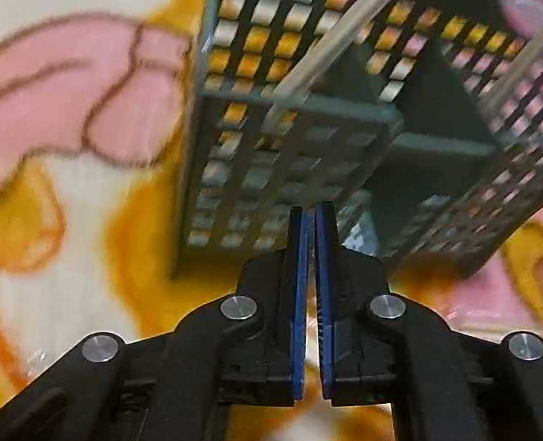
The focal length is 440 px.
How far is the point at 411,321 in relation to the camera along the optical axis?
0.076 m

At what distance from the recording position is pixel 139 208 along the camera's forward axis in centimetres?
21.2

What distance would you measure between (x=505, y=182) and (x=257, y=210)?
0.107 m

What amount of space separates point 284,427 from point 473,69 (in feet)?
0.654

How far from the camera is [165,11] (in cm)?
30.3

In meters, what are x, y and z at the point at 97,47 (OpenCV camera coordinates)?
(-0.119, -0.110, 0.263)

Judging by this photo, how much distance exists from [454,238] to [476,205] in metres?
0.030

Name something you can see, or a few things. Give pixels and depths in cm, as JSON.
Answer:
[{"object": "dark green slotted utensil caddy", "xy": [376, 121], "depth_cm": 13.1}]

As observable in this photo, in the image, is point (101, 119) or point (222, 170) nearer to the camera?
point (222, 170)

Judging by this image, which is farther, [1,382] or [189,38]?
[189,38]

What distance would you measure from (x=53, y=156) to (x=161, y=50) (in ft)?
0.377

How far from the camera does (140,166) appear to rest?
0.739 feet

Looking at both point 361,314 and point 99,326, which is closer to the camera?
point 361,314

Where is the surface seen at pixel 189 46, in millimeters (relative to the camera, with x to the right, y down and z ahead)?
(-59, -120, 289)

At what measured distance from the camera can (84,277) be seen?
185 mm

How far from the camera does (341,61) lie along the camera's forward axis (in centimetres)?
16.6

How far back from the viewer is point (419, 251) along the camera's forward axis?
0.714 ft

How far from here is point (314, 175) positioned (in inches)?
6.02
